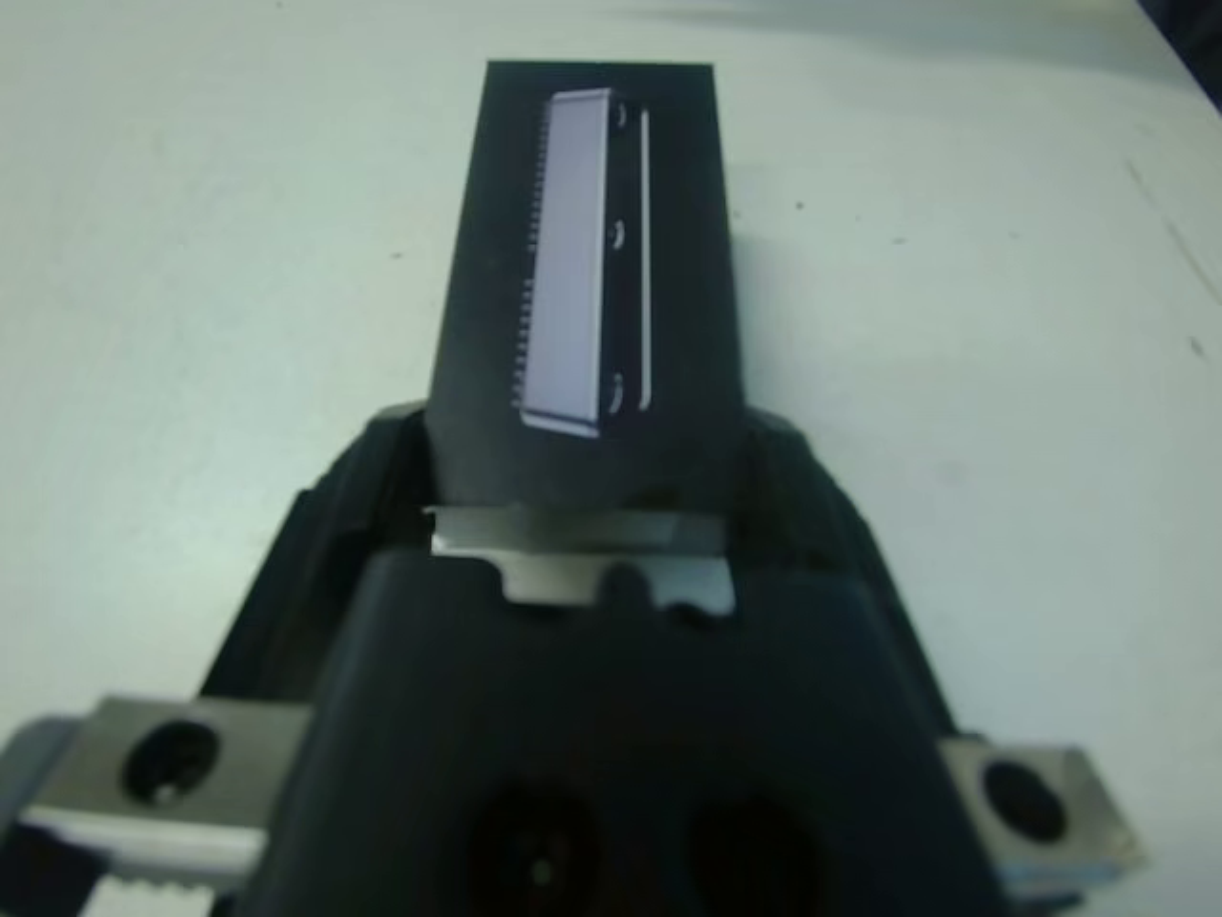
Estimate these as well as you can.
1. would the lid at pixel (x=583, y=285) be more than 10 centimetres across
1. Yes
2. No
2.
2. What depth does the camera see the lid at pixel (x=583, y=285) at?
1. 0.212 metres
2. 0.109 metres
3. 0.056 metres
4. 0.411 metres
2.
